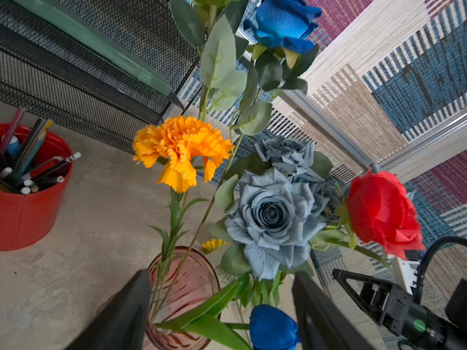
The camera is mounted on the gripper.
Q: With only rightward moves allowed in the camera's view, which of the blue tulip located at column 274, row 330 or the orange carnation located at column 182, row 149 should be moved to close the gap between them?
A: the orange carnation
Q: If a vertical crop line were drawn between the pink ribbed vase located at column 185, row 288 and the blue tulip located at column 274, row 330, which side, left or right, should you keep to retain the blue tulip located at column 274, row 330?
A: right
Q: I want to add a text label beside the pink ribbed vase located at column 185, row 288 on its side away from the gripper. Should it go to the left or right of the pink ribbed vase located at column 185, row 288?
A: left
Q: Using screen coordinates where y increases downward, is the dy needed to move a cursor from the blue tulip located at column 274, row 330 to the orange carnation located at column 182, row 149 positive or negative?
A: negative
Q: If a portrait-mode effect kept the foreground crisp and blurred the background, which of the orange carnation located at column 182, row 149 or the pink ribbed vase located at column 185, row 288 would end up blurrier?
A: the pink ribbed vase
